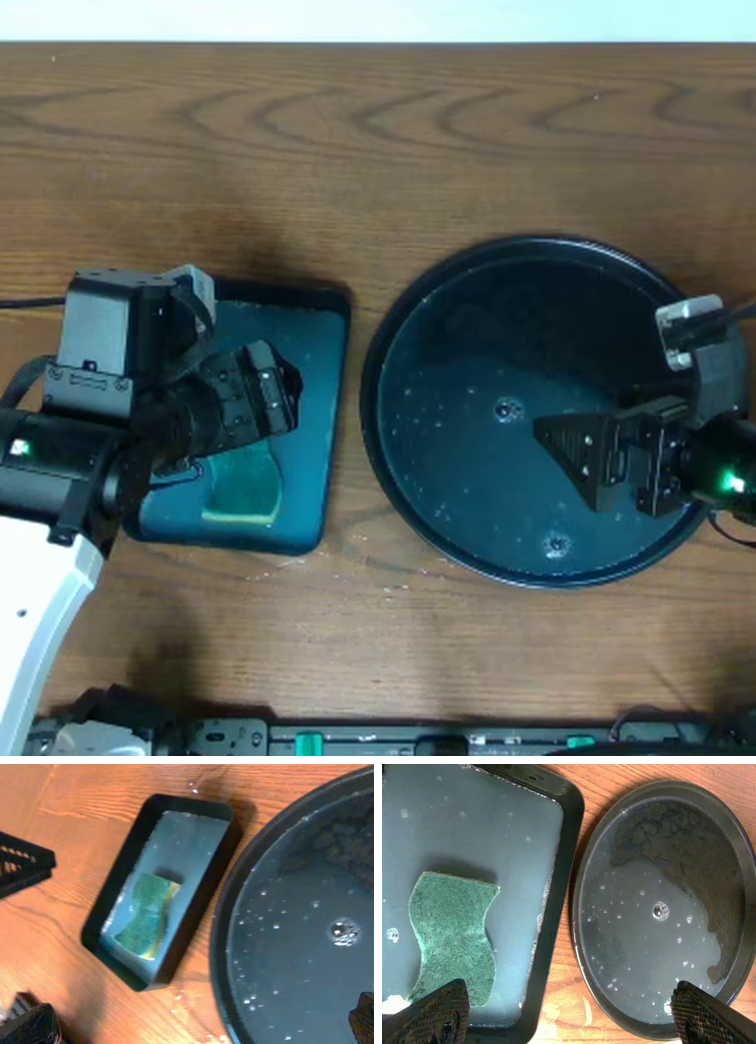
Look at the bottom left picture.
### Can u tell how long the dark teal rectangular tray seen at x=210, y=840 is
Report lengths in mm.
Best guess, 277 millimetres.

